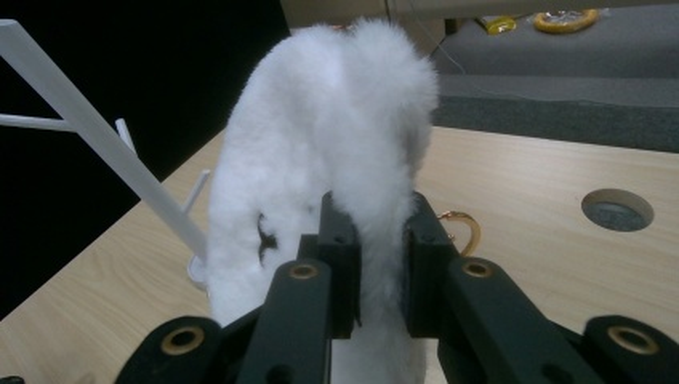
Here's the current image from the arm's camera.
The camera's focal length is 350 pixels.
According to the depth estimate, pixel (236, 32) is 1167 millimeters from the camera.
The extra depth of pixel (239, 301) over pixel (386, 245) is 69 millimeters.
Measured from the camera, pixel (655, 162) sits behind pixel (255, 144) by 181 millimeters.
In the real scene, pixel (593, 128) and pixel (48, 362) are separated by 1571 millimeters, point to point.
